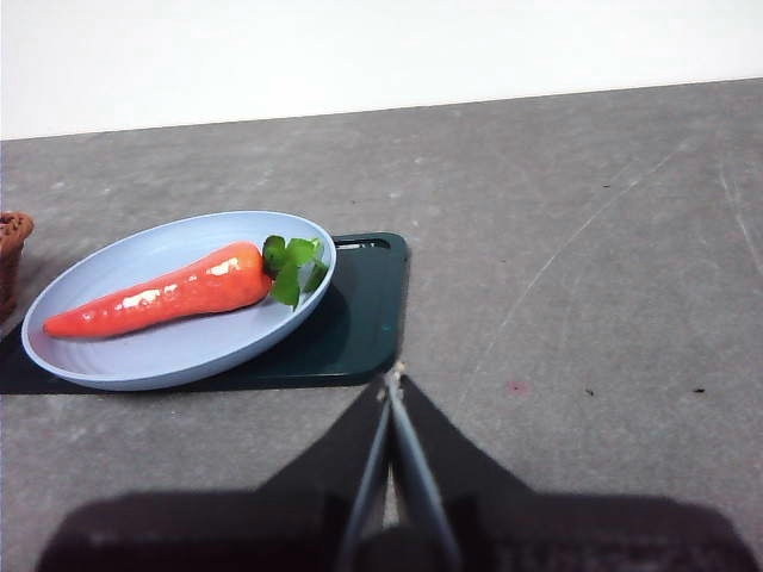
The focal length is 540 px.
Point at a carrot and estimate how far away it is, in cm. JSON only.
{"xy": [227, 280], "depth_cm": 33.5}
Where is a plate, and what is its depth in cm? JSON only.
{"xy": [186, 350], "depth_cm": 32.6}
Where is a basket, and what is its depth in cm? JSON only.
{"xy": [17, 225], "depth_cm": 38.3}
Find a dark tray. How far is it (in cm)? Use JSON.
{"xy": [348, 340], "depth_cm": 32.2}
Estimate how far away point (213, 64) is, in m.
0.714
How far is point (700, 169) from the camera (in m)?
0.464
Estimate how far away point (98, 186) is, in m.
0.606
